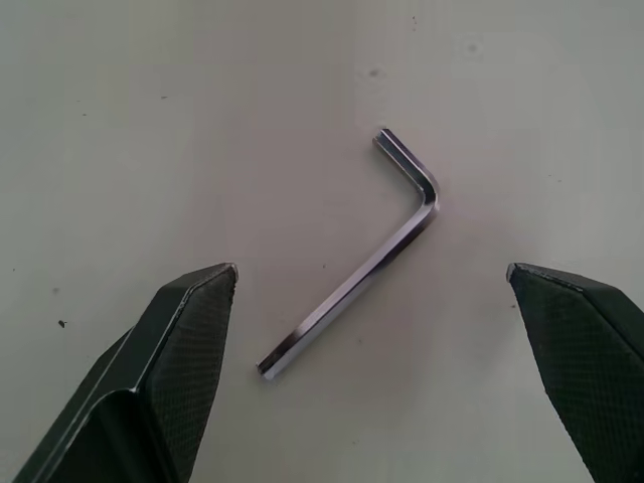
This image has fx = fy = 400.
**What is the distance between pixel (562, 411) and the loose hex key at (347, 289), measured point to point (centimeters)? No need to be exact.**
Somewhere around 6 centimeters.

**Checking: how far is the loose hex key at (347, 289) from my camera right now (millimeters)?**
Around 111 millimeters.

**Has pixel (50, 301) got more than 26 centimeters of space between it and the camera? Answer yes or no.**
no

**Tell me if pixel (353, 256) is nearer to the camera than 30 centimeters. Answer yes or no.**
yes

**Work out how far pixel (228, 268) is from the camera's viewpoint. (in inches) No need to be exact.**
Maybe 4 inches.

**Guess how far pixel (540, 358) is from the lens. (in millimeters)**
It's roughly 88 millimeters from the lens.

